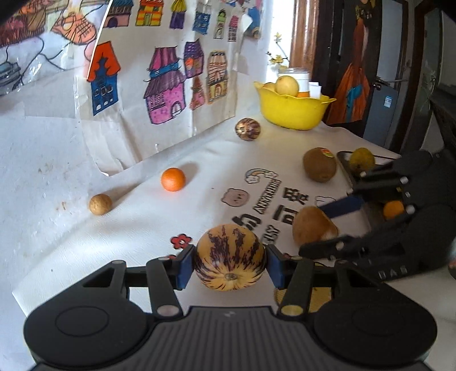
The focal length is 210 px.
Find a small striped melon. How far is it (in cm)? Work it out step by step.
Position in the image: (247, 129)
Endpoints: (239, 120), (257, 138)
Apparent span = √((257 − 239)² + (138 − 120)²) = 25 px
Physical span ≈ 5.2 cm
Distance from the camera = focal length × physical span / apparent span = 210 × 5.2 / 25 = 43.7 cm
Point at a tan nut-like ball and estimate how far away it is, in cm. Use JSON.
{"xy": [100, 204], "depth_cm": 21.1}
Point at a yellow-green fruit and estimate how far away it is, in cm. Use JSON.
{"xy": [361, 159], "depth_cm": 31.8}
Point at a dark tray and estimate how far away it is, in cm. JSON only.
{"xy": [346, 168], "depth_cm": 34.8}
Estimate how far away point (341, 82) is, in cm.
78.1
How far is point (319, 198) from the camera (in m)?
0.288
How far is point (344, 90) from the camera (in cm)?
83.3
